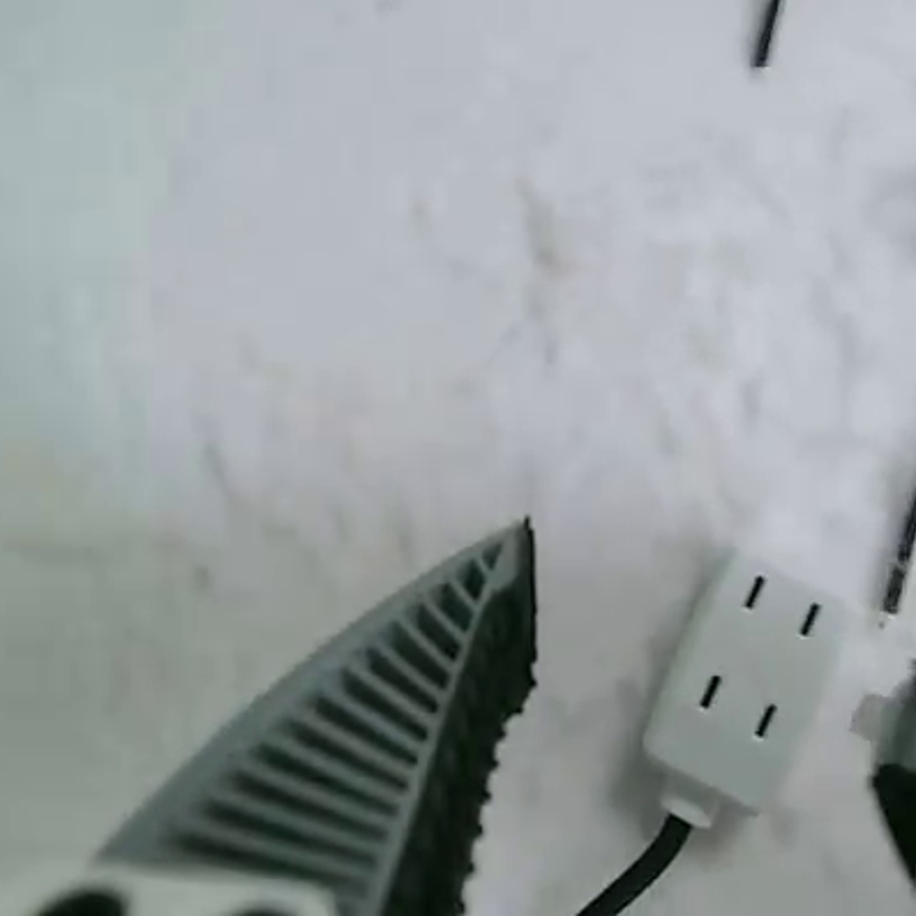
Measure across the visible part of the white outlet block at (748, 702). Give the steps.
Real size ~ 2.8 cm
Edges: (669, 669), (805, 727)
Size in the image = sqrt((805 - 669)**2 + (727 - 669)**2) = 148 px
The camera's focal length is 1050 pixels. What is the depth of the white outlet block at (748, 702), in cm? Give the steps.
Distance = focal length * real size / size in the image = 1050 * 2.8 / 148 = 19.9 cm
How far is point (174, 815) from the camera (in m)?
0.08
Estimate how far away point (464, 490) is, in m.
0.23
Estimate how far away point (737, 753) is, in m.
0.21
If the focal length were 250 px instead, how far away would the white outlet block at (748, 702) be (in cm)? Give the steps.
Distance = focal length * real size / size in the image = 250 * 2.8 / 148 = 4.7 cm
